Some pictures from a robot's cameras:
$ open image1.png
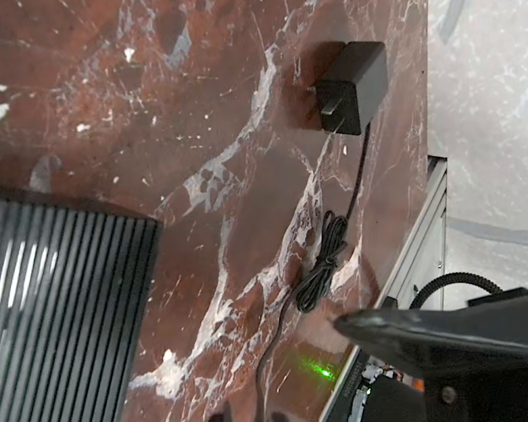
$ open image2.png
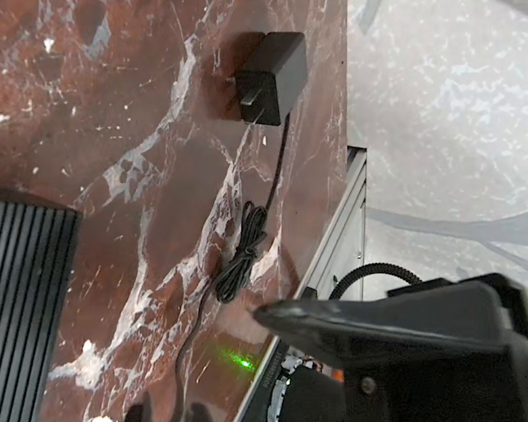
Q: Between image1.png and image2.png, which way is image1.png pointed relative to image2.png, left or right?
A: Left
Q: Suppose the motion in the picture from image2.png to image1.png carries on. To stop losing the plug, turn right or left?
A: Right
